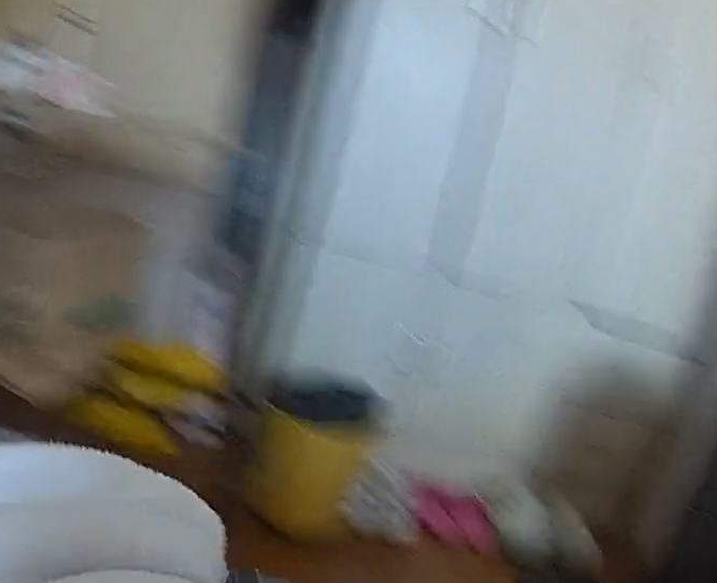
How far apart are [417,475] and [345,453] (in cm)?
43.3

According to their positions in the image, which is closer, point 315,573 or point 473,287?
point 315,573

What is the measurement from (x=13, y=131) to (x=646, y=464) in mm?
1749

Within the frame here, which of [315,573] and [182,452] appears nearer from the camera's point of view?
[315,573]

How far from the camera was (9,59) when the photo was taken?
1121 millimetres

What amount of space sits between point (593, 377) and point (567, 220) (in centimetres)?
38.6

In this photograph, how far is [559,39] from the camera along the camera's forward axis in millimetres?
1694

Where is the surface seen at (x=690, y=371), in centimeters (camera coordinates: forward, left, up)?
(189.8, -85.5, -17.5)

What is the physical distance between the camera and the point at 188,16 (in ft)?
5.758

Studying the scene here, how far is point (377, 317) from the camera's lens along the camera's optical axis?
1783 mm

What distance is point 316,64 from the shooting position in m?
1.667

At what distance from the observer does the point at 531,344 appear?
183.5 cm

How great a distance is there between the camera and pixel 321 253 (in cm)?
174.6

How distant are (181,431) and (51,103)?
2.747 feet

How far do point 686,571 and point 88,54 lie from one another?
1.685 meters

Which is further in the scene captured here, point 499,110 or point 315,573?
point 499,110

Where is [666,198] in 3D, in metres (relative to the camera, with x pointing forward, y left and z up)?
(1.798, -0.741, 0.234)

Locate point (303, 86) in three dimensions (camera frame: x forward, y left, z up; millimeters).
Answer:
(1685, 108, 444)

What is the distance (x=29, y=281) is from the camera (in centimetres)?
133.6

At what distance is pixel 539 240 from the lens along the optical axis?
178.5cm

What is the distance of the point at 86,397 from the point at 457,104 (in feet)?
3.368
